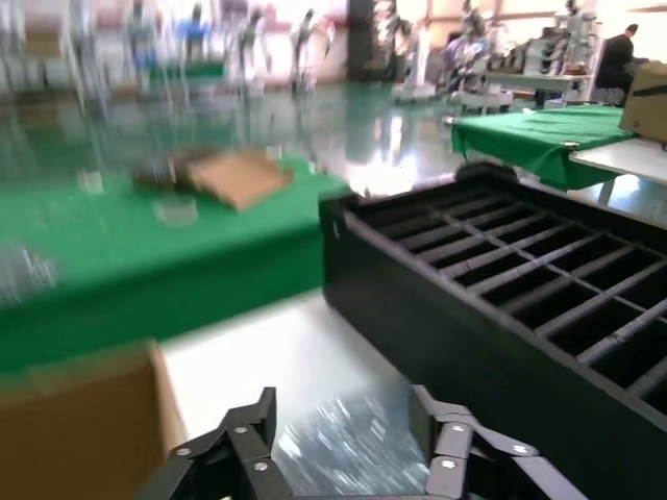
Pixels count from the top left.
does the camera sit more than 20m from the surface at (287, 46)
no
What's the 3D distance the surface at (34, 444) to the surface at (200, 82)?
6.51m
How far away does the surface at (534, 66) sit from the point where this was shot?
3.95m
How far from the camera would you say the surface at (58, 419) is?
0.28m
I need to know which is nearer the camera, the surface at (385, 360) or the surface at (568, 22).
the surface at (385, 360)
